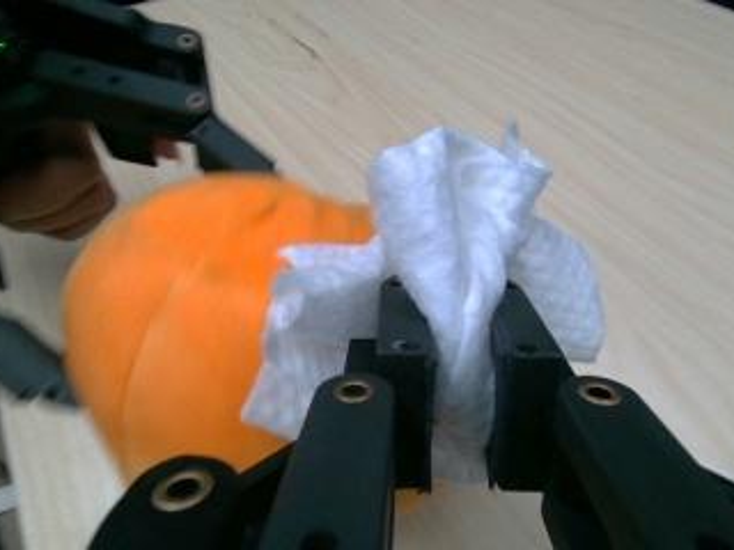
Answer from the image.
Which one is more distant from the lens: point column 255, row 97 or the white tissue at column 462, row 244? Point column 255, row 97.
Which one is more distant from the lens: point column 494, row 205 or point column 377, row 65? Point column 377, row 65.
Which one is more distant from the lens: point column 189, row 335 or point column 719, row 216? Point column 719, row 216.
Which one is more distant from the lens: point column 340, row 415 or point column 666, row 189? Point column 666, row 189.
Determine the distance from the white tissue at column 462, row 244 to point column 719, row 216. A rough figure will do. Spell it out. Twenty-five centimetres.
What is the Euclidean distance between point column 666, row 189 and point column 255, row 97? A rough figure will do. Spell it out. Twenty-nine centimetres.
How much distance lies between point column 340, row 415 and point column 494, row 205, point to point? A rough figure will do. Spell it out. Six centimetres.
